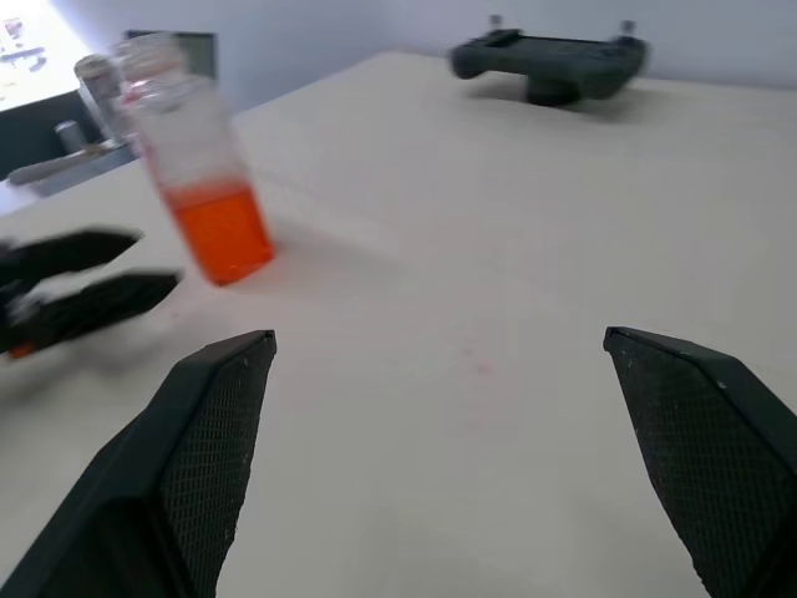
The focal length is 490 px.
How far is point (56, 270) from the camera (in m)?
0.295
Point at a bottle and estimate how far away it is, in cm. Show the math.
Position in the image: (194, 165)
Edge pixels: (147, 36), (237, 279)
Size in pixels = √((237 − 147)² + (279 − 36)²) = 259 px
Actual size ≈ 16.2 cm
Depth = focal length × actual size ÷ size in pixels = 490 × 16.2 ÷ 259 = 30.6 cm
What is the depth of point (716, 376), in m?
0.071
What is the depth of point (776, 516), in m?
0.059
